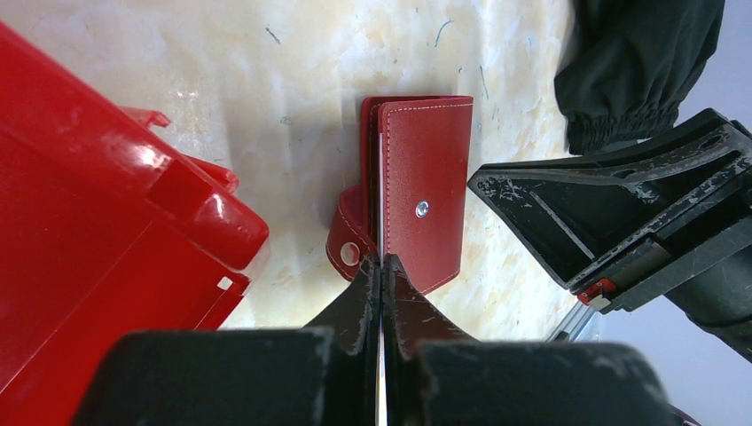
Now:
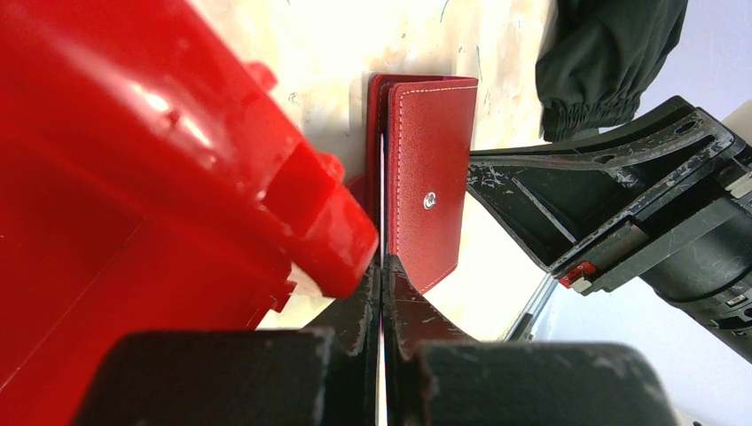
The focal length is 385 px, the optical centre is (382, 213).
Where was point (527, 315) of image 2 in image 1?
[562, 333]
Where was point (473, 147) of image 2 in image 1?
[480, 161]
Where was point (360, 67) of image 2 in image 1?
[352, 92]
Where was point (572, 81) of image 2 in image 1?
[595, 94]
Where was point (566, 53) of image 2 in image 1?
[585, 67]
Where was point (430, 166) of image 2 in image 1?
[420, 179]
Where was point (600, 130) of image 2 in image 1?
[635, 143]
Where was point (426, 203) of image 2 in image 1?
[419, 211]
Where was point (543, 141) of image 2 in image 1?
[568, 154]
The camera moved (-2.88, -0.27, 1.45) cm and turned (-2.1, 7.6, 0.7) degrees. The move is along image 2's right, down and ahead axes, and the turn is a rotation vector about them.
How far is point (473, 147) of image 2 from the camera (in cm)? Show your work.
Match in image 1: (480, 161)
Lens distortion: small
Corrected for the turn = (480, 161) rotated by (2.1, -7.6, -0.7) degrees = (427, 147)
Disparity in x = 427 - 473 = -46 px
Pixels from centre = 427 - 382 = 45 px
Depth = (focal length * move right - pixels from centre * move ahead) / disparity = (385 * (-2.88) - 45 * 1.45) / (-46) = (-1108.8 - 65.25) / (-46) = -1174.05 / (-46) = 25.5 cm
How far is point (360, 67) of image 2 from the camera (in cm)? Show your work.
Match in image 1: (352, 92)
Lens distortion: small
Corrected for the turn = (352, 92) rotated by (2.1, -7.6, -0.7) degrees = (297, 74)
Disparity in x = 297 - 360 = -63 px
Pixels from centre = 297 - 382 = -85 px
Depth = (focal length * move right - pixels from centre * move ahead) / disparity = (385 * (-2.88) - (-85) * 1.45) / (-63) = (-1108.8 - (-123.25)) / (-63) = -985.55 / (-63) = 15.6 cm
